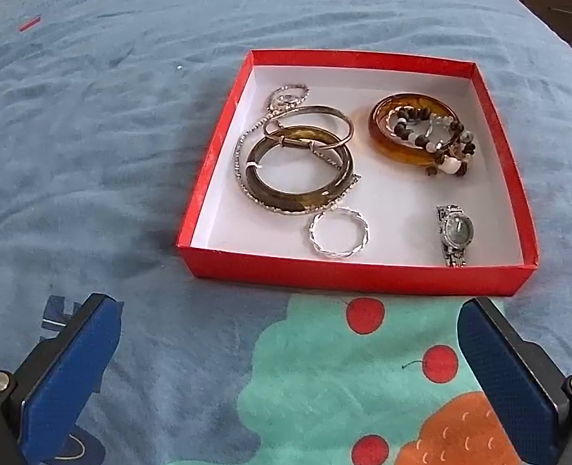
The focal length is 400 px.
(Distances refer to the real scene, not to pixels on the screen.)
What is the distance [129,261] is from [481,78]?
0.301 m

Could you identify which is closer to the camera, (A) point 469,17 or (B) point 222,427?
(B) point 222,427

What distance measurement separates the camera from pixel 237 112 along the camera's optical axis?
302 millimetres

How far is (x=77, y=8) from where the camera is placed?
0.528 m

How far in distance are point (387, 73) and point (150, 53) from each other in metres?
0.263

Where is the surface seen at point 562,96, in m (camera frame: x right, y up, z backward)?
(0.282, 0.129, -0.315)

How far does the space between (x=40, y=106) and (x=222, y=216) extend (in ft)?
0.901

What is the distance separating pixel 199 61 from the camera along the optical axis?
37.6 centimetres

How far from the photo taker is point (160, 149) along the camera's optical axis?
0.980 feet

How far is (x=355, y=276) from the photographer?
207 mm

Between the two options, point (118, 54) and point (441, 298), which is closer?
point (441, 298)

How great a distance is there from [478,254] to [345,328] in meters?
0.099

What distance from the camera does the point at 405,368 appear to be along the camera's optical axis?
19.1 cm

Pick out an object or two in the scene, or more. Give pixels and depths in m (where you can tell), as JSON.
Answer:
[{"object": "dark brown bangle", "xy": [299, 171]}, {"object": "amber bangle", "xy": [409, 129]}, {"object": "silver beaded chain", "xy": [238, 159]}, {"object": "twisted silver ring bracelet", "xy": [339, 232]}, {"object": "red box", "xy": [348, 269], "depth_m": 0.203}, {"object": "silver wristwatch", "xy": [454, 232], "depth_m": 0.239}]

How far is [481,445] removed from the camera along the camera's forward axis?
0.165 meters

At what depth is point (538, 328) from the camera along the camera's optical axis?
0.190 m

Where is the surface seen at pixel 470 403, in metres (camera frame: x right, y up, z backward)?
(0.093, -0.090, -0.175)

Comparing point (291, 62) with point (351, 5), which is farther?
point (351, 5)
